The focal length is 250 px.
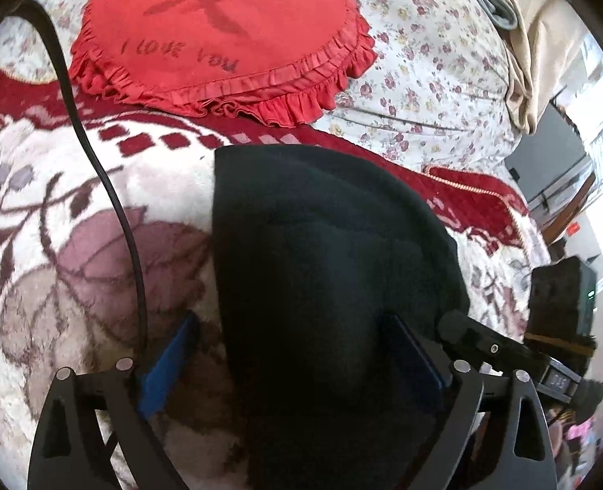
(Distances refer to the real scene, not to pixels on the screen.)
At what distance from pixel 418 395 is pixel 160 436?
112 millimetres

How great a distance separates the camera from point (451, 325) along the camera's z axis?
11.6 cm

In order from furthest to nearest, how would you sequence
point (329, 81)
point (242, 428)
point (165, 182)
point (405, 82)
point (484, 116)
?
point (484, 116), point (405, 82), point (329, 81), point (165, 182), point (242, 428)

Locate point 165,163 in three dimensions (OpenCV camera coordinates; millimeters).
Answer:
(-94, -58, 146)

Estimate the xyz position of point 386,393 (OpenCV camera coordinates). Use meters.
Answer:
(0.040, 0.068, 0.094)

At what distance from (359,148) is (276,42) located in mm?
190

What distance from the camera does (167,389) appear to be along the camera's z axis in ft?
0.233

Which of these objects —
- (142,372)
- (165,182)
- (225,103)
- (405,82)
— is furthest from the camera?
(405,82)

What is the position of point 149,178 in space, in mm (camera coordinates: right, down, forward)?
(-98, -44, 134)

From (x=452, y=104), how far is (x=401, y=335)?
0.603 m

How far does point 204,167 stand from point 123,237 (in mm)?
79

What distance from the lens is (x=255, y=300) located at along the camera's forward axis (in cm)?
10.6

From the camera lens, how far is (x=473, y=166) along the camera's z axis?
0.530 meters

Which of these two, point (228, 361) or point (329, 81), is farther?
point (329, 81)

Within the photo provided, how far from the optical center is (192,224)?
0.436 ft

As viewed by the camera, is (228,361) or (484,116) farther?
(484,116)

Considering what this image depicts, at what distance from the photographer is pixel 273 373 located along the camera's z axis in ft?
0.315

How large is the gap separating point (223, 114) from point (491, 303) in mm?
434

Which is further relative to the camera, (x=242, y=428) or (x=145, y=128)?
(x=145, y=128)

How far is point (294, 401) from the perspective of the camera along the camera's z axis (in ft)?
0.300

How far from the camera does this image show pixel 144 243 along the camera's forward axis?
11.3 cm

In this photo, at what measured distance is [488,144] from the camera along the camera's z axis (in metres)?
0.529

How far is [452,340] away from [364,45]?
375 mm
